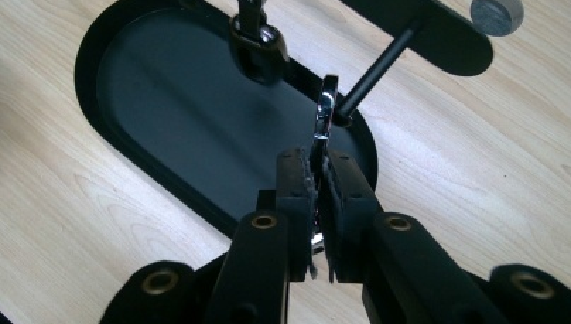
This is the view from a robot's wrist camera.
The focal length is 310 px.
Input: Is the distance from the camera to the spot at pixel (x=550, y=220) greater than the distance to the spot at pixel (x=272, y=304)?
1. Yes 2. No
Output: 1. Yes
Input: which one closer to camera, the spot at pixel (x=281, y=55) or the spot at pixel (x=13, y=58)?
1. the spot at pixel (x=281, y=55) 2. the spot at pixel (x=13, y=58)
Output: 1. the spot at pixel (x=281, y=55)
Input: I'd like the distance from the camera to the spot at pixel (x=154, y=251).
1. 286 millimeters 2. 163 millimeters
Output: 1. 286 millimeters
